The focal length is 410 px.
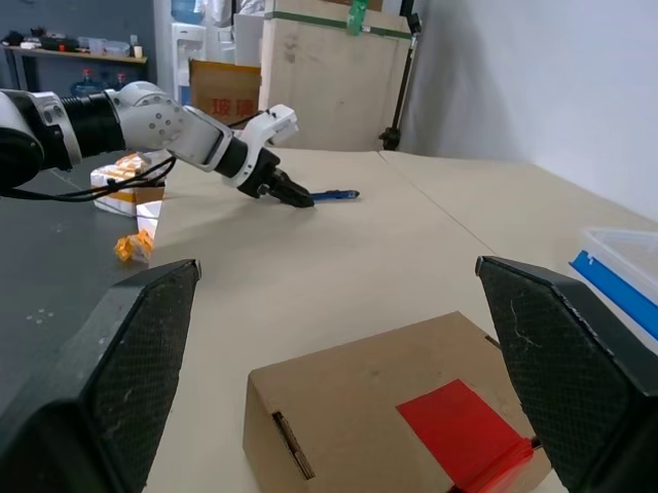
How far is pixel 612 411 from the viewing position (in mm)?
59

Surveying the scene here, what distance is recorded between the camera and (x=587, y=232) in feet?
1.467

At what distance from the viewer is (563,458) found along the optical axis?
0.228 ft

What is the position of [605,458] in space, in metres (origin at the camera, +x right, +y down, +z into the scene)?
(0.043, 0.033, 0.061)

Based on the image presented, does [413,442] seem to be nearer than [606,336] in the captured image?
No

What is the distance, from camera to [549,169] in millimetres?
907

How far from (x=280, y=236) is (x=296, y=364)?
0.261 m

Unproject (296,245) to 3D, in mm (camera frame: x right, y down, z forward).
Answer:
(-29, 4, 450)

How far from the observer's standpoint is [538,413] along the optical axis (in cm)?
7.6

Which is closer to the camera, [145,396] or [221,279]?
[145,396]

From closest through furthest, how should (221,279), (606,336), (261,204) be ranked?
1. (606,336)
2. (221,279)
3. (261,204)

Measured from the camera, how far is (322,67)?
1026 millimetres

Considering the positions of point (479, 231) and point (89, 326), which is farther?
point (479, 231)

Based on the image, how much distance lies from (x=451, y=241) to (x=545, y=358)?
0.454m

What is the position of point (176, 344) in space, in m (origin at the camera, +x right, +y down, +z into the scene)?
(-0.031, 0.022, 0.086)

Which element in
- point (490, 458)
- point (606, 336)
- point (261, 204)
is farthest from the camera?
point (261, 204)

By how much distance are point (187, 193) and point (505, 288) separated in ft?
1.665

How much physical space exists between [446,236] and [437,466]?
384 millimetres

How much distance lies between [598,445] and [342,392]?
149mm

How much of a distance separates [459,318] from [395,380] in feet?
0.259

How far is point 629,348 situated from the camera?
0.061m

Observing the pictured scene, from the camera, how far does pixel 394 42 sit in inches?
41.00

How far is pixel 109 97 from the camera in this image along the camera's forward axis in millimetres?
383
